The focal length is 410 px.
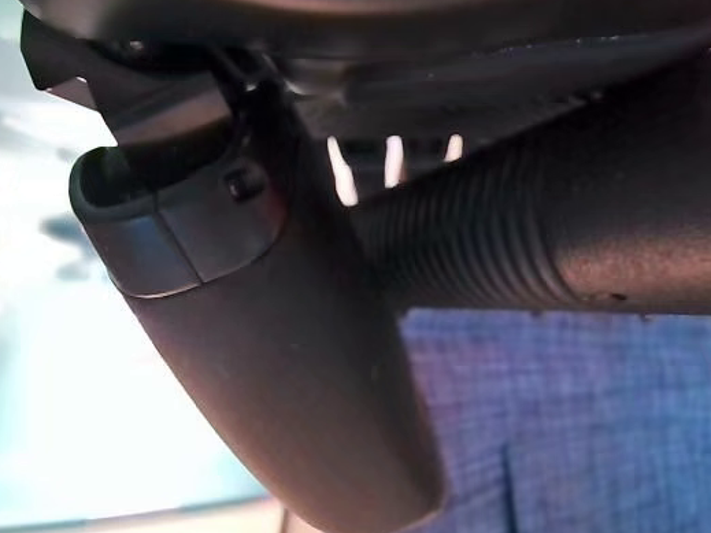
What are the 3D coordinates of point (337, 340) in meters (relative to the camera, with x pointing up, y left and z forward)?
(-0.012, 0.003, 0.066)

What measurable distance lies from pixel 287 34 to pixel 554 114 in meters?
0.043

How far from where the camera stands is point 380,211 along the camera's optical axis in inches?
3.26

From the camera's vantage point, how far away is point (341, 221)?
0.224ft

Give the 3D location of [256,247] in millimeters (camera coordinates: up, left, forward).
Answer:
(3, 13, 56)

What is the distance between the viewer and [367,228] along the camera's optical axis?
0.278 feet

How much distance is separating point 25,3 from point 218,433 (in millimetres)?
64

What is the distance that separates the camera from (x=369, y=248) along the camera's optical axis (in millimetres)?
82

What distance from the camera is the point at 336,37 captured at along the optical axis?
4.6 centimetres

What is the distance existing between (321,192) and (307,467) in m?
0.048

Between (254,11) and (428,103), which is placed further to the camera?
(428,103)

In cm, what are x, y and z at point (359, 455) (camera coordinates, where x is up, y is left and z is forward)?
(-3.4, -0.1, 7.3)

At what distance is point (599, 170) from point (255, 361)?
5.6 cm

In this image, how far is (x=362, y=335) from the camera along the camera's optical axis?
0.224 ft

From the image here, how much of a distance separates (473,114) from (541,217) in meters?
0.022

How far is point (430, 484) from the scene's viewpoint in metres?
0.081

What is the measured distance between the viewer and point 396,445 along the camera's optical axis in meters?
0.074

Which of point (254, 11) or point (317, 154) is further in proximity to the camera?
point (317, 154)

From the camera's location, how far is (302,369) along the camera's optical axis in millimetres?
65

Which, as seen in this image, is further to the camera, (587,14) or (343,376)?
(343,376)

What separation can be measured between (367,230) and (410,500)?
0.053 metres
